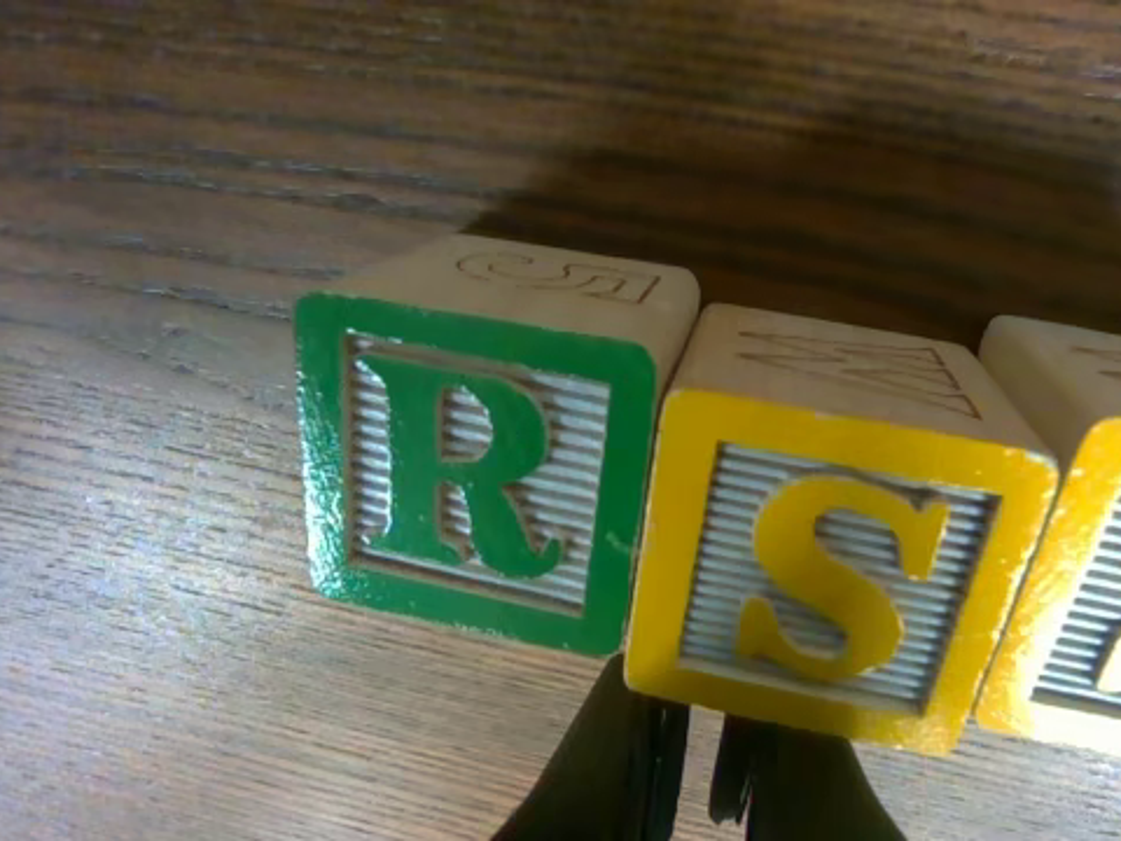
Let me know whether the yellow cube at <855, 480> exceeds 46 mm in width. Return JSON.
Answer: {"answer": false}
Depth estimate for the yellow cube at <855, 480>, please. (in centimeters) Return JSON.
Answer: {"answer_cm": 5.9}
